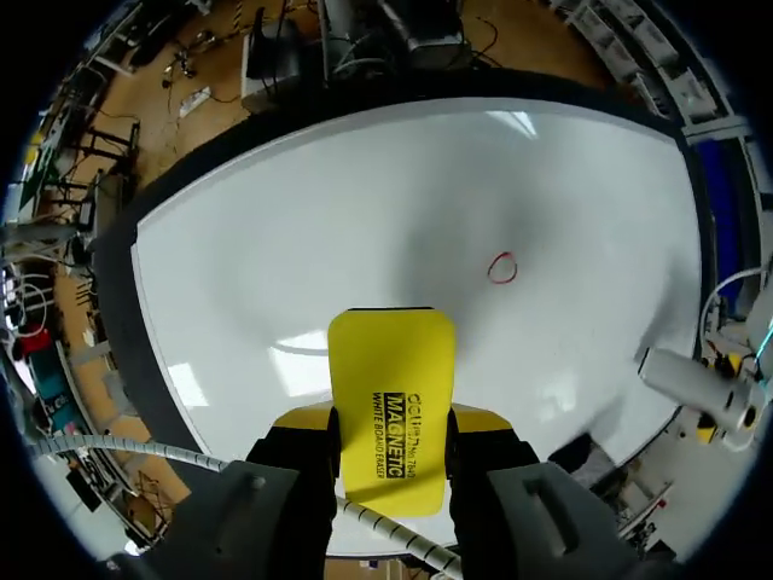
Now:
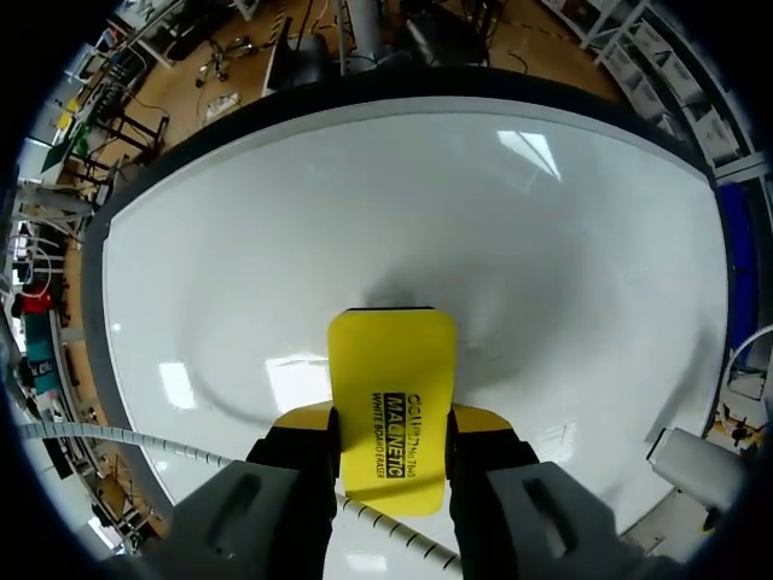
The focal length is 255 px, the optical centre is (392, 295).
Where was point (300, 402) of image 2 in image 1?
hidden
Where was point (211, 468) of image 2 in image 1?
hidden
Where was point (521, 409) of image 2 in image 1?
[535, 324]
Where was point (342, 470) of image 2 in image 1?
on the gripper
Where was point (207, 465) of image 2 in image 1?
hidden
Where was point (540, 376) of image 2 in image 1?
[545, 299]
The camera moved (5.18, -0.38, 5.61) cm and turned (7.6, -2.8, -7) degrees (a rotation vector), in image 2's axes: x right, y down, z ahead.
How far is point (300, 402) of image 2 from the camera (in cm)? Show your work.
Same point in image 1: hidden, so can't triangulate
Depth ≈ 14.1 cm
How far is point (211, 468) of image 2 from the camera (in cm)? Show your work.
Same point in image 1: hidden, so can't triangulate
Depth ≈ 14.6 cm
